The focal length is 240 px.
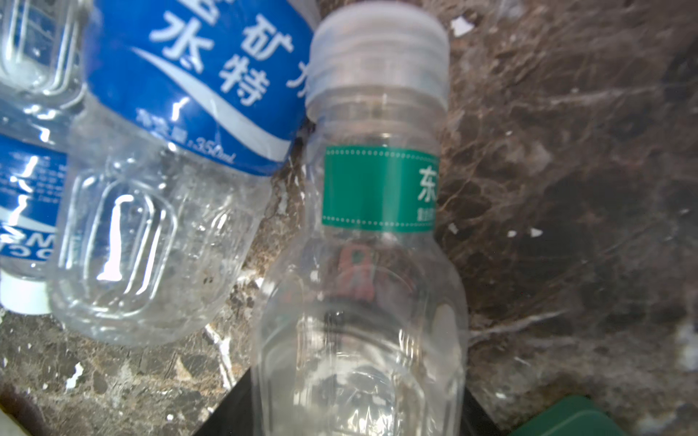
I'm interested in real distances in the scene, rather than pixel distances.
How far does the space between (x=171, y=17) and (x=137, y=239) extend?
5.9cm

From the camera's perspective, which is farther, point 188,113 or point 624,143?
point 624,143

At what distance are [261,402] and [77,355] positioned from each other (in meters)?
0.222

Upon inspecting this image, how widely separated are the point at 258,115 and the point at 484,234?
0.301ft

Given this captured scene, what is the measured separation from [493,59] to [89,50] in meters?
0.124

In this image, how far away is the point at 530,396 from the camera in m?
0.100

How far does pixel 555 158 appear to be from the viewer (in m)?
0.089

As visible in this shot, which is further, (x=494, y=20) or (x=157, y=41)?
(x=494, y=20)

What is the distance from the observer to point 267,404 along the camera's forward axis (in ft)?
0.213

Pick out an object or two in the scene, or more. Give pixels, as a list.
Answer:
- green-labelled bottle (362, 264)

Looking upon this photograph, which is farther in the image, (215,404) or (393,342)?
(215,404)

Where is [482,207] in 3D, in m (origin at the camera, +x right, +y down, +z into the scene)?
(0.054, -0.006, 0.098)

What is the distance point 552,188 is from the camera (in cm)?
9.1

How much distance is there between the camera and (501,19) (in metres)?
0.089

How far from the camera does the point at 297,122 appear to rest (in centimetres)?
8.4

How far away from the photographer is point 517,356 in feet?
0.329

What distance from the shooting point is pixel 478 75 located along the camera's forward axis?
9.3cm

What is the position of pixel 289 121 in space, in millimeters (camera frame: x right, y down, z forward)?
(-18, -31, 79)
